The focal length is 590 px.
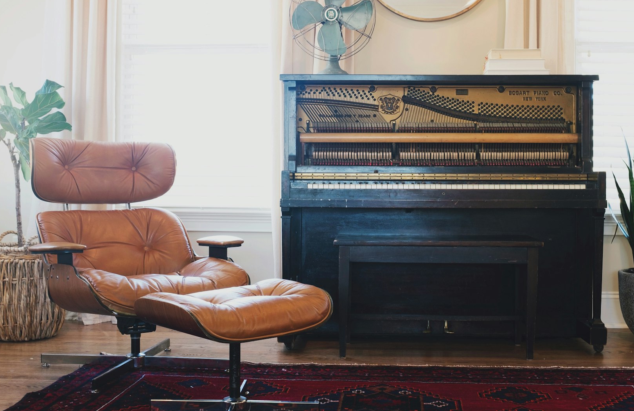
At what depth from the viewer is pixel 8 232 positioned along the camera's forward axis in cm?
346

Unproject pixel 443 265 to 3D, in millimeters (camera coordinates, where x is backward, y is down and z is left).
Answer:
(-3143, 319, -672)

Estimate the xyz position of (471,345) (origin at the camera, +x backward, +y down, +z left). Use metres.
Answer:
(-3.18, 0.75, -0.83)

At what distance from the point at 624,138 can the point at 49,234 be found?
3202 millimetres

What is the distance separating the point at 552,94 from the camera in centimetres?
310

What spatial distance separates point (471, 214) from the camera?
3096mm

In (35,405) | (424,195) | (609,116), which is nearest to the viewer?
(35,405)

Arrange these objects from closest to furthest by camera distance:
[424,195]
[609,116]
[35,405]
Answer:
[35,405] → [424,195] → [609,116]

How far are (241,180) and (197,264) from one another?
3.83 feet

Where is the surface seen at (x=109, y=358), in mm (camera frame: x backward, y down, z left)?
(-2784, 704, 953)

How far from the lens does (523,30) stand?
3.48 meters

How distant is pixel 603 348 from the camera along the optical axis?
312 cm

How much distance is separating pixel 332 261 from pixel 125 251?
1040mm

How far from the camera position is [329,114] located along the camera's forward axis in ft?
10.4

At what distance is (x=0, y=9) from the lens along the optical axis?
12.8 ft

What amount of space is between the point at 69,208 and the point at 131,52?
1.08 meters

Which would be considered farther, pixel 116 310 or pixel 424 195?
pixel 424 195

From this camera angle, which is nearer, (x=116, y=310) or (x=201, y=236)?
(x=116, y=310)

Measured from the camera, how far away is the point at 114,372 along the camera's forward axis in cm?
256

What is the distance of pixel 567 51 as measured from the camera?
11.5 ft

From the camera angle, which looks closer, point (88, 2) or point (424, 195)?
point (424, 195)

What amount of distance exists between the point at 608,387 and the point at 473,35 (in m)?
2.19

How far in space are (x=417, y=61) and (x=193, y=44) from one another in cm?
145
